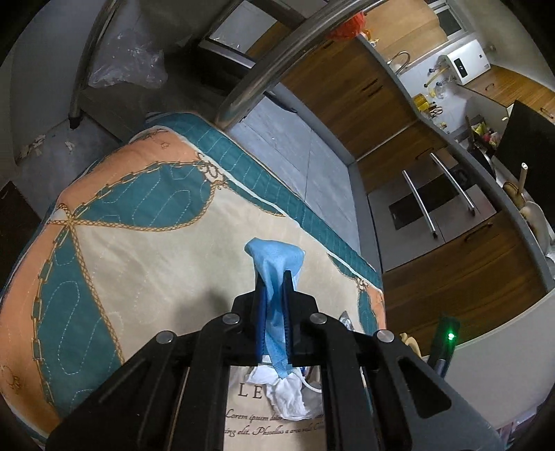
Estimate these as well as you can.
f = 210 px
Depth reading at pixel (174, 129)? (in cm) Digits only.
21.6

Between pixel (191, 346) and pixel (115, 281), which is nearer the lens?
pixel (191, 346)

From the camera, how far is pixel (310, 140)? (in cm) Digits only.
130.6

